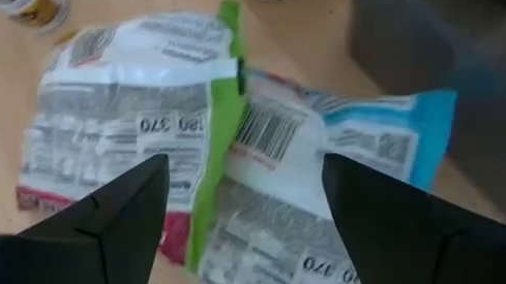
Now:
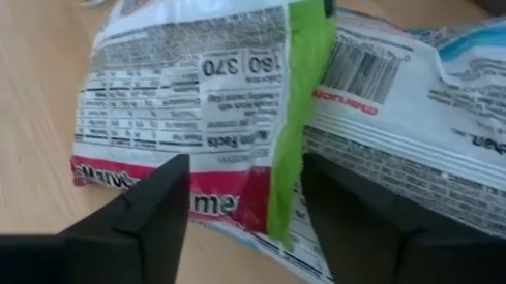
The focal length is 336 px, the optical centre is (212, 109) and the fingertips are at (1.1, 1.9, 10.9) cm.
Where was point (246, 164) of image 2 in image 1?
[172, 207]
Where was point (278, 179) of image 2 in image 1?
[196, 223]
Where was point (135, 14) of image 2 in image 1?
[83, 69]
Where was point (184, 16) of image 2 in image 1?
[126, 81]
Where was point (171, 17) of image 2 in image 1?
[115, 79]
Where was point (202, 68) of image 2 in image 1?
[140, 125]
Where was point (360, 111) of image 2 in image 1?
[264, 165]
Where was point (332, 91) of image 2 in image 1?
[244, 147]
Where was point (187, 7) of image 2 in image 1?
[129, 74]
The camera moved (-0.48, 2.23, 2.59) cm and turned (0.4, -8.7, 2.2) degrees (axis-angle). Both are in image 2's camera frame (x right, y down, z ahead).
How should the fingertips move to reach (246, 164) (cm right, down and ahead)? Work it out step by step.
Match in image 1: (172, 207)
Lens distortion: small
Corrected for the turn = (172, 207) rotated by (-0.4, 8.7, -2.2) degrees = (227, 209)
Disparity in y = 209 - 164 = 45 px
Pixels from centre = 209 - 109 = 100 px
Depth = (focal length * move down - pixels from centre * move ahead) / disparity = (336 * 2.23 - 100 * 2.59) / 45 = (749.28 - 259) / 45 = 490.28 / 45 = 10.9 cm
Right of the camera = (x - centre x) * depth / focal length = (246 - 212) * 10.9 / 336 = 1.1 cm
Down from the camera = (y - centre y) * depth / focal length = (164 - 109) * 10.9 / 336 = 1.8 cm
Offset = (right, down, depth) - fingertips = (1.1, 1.8, 10.9) - (1.1, 1.9, 10.9) = (0.0, -0.1, 0.0) cm
Between the fingers? yes
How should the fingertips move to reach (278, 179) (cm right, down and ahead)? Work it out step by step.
Match in image 1: (196, 223)
Lens distortion: small
Corrected for the turn = (196, 223) rotated by (-0.4, 8.7, -2.2) degrees = (252, 226)
Disparity in y = 226 - 179 = 47 px
Pixels from centre = 226 - 109 = 117 px
Depth = (focal length * move down - pixels from centre * move ahead) / disparity = (336 * 2.23 - 117 * 2.59) / 47 = (749.28 - 303.03) / 47 = 446.25 / 47 = 9.5 cm
Right of the camera = (x - centre x) * depth / focal length = (278 - 212) * 9.5 / 336 = 1.9 cm
Down from the camera = (y - centre y) * depth / focal length = (179 - 109) * 9.5 / 336 = 2.0 cm
Offset = (right, down, depth) - fingertips = (1.9, 2.0, 9.5) - (1.1, 1.9, 10.9) = (0.8, 0.1, -1.4) cm
Between the fingers? yes
